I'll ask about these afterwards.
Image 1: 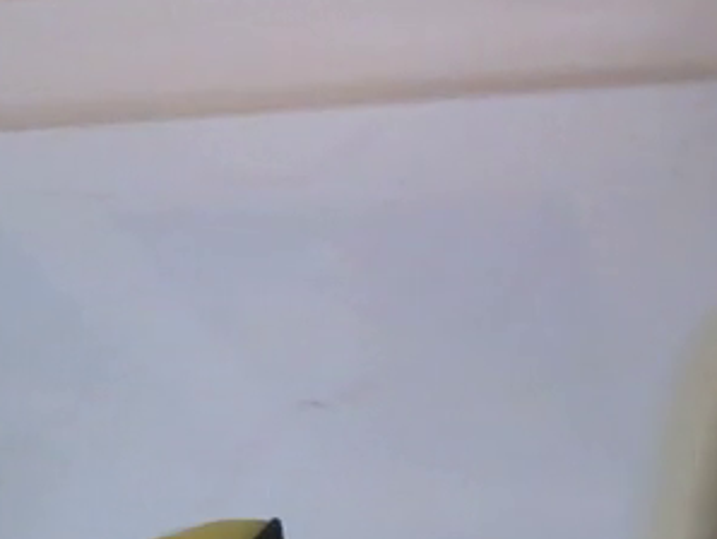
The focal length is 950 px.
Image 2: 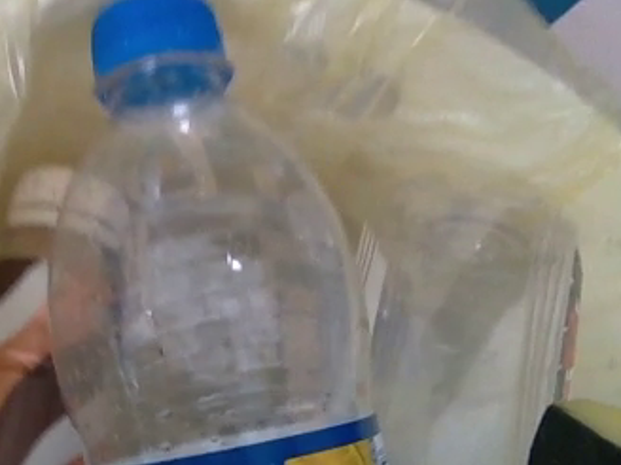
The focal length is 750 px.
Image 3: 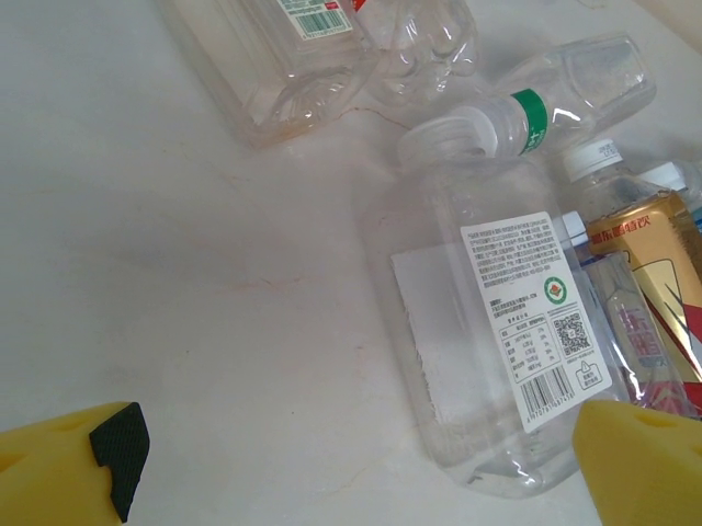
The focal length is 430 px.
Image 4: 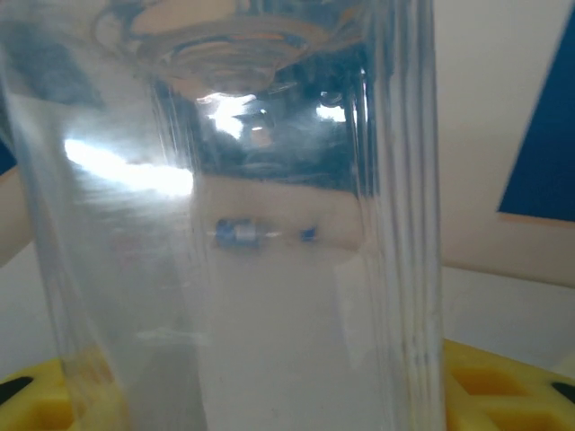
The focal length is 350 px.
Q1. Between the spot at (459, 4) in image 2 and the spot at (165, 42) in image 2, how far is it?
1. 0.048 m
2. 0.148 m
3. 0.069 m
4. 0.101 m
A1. 4. 0.101 m

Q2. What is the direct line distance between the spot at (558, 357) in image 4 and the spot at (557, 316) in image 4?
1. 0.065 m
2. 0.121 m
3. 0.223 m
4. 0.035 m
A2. 1. 0.065 m

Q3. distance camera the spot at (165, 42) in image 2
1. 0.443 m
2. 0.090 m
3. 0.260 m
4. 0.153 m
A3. 4. 0.153 m

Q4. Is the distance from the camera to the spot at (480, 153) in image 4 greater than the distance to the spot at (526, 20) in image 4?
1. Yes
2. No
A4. 1. Yes

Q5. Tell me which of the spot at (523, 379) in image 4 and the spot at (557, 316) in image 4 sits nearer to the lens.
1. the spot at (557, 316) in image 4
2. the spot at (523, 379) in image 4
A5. 2. the spot at (523, 379) in image 4

